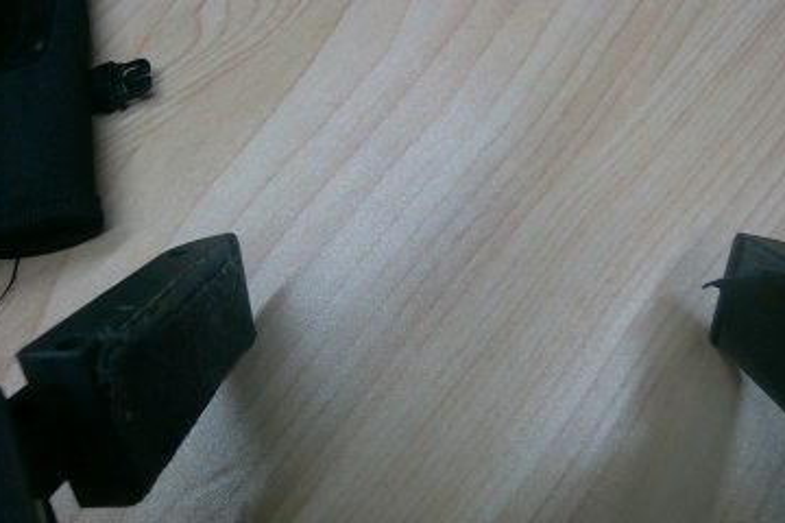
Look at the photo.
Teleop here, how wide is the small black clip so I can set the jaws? approx. 0.5 inches
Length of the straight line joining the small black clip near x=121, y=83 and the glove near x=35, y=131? approx. 0.9 inches
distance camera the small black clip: approx. 4.5 inches
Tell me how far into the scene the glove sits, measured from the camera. approx. 4.0 inches
